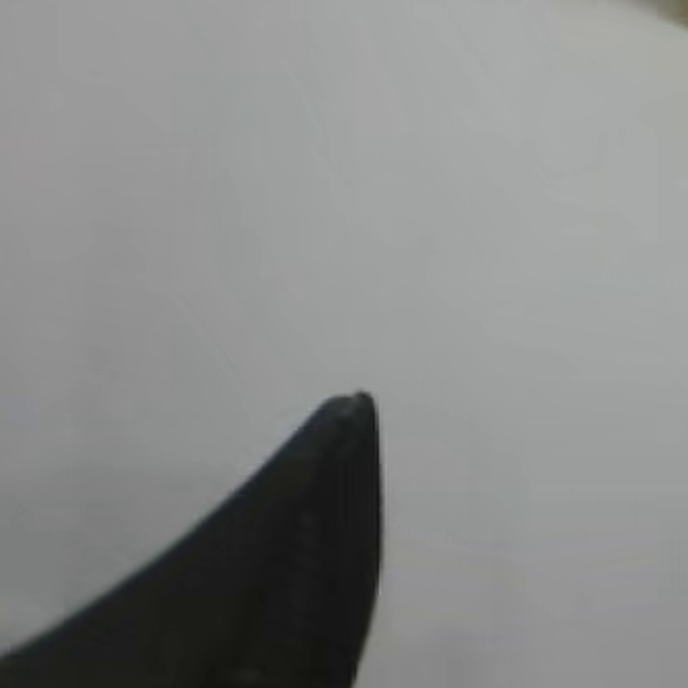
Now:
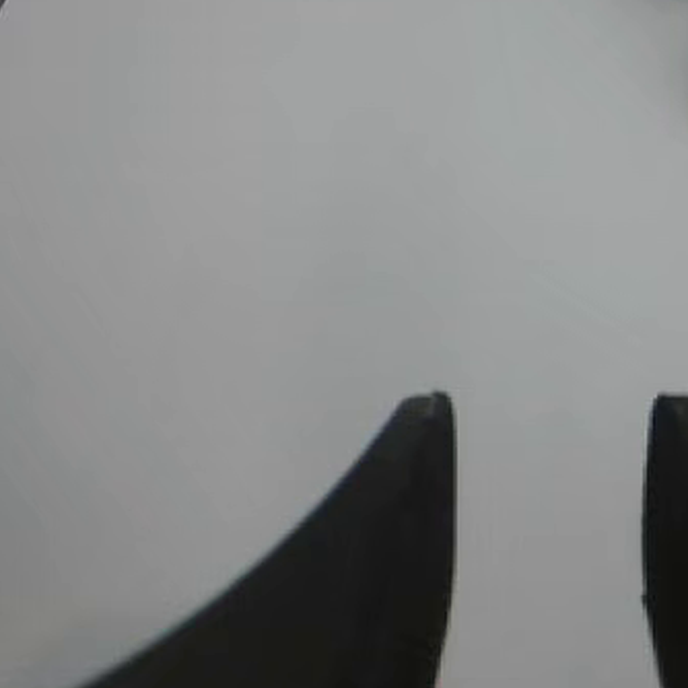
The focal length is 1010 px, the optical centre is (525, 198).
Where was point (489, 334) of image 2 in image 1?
[337, 239]
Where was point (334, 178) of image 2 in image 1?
[135, 88]
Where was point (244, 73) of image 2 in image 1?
out of view
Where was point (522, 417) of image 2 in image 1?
[386, 323]
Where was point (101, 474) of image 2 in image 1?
out of view
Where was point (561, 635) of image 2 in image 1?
[457, 543]
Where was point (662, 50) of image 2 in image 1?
out of view
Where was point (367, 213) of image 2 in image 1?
[180, 123]
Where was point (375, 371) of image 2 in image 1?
[218, 301]
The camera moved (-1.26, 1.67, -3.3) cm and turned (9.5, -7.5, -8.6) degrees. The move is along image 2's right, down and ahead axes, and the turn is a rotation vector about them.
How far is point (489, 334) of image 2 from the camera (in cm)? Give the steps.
In image 1: (337, 239)
Lens distortion: small
With the camera's turn undone = (337, 239) rotated by (-9.5, 7.5, 8.6) degrees = (452, 388)
Shift in y = 388 - 334 = 54 px
Pixels from centre = 388 - 198 = 190 px
Depth = (focal length * move down - pixels from centre * move ahead) / shift = (1010 * 1.67 - 190 * (-3.3)) / 54 = (1686.7 - (-627)) / 54 = 2313.7 / 54 = 42.8 cm
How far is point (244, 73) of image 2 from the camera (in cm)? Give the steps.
In image 1: out of view, so can't triangulate
Estimated depth ~ 54.0 cm
